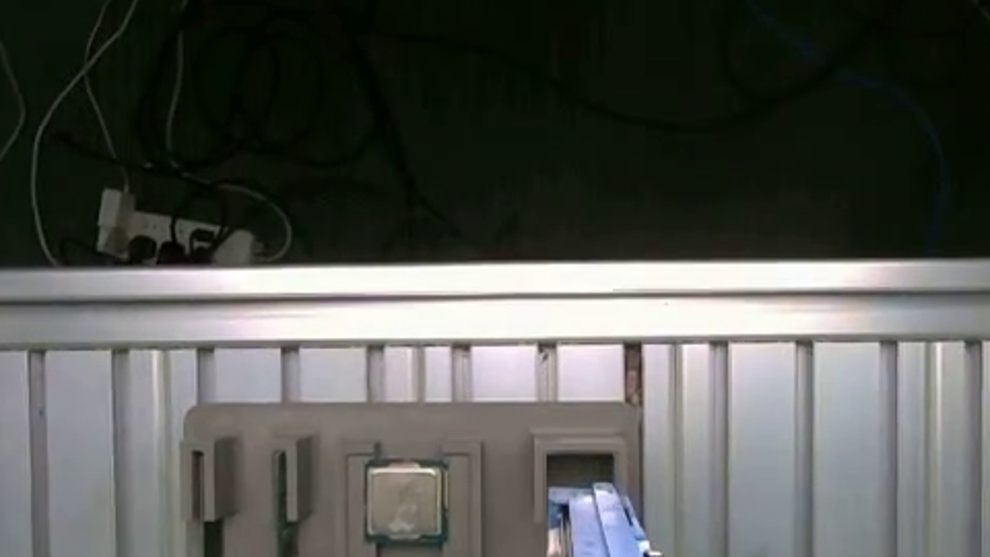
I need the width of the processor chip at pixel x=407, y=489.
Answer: Approx. 3.5 centimetres.
